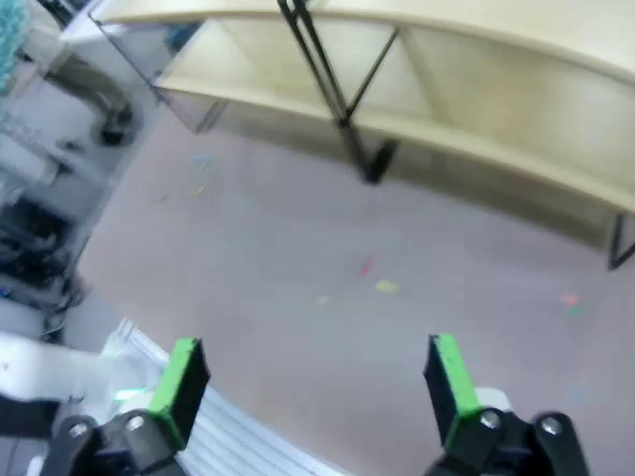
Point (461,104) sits 44 centimetres from the camera.
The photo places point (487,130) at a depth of 41 centimetres.
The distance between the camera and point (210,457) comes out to 68 centimetres.
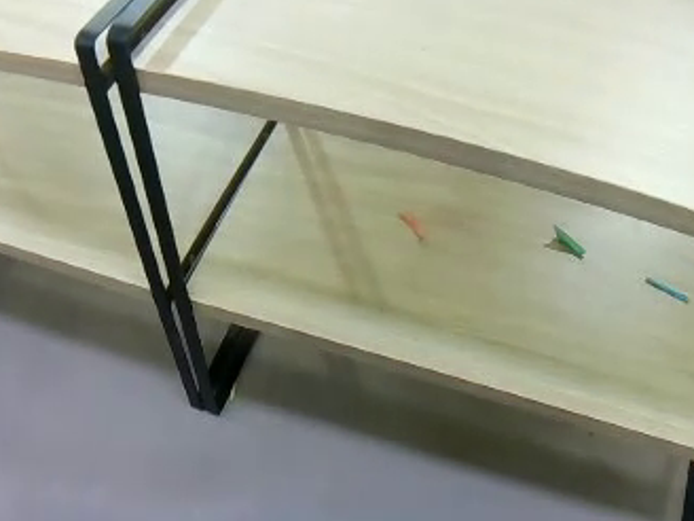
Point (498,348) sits 45 centimetres from the camera.
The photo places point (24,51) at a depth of 34 centimetres.
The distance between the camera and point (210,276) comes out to 48 centimetres.
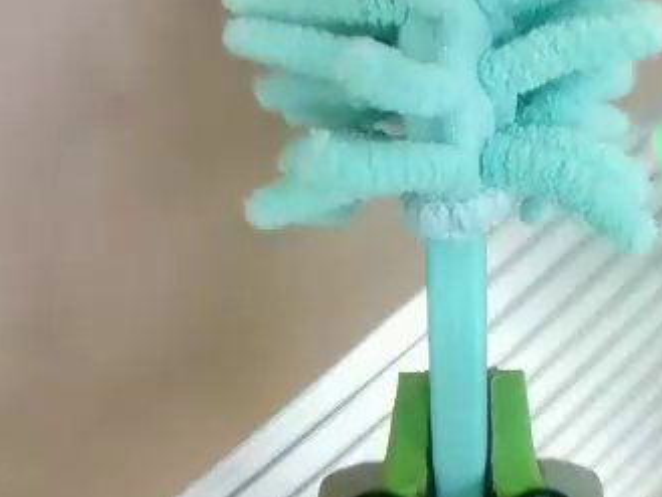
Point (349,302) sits 29 centimetres from the camera.
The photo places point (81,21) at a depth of 23 centimetres.
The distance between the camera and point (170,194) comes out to 26 centimetres.
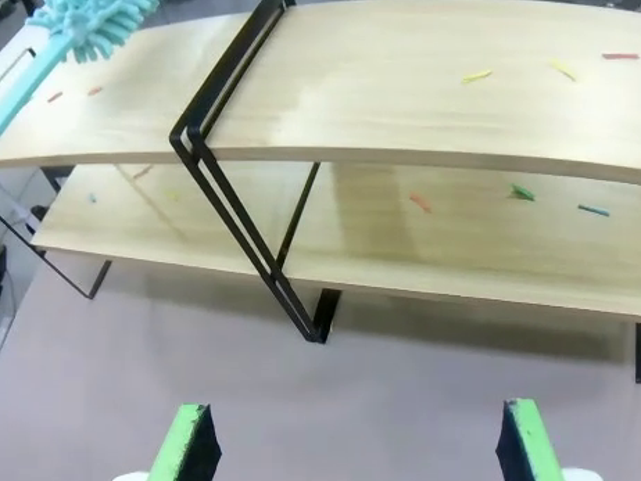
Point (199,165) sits 37 centimetres from the camera.
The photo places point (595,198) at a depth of 45 centimetres.
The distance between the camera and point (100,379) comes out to 68 centimetres.
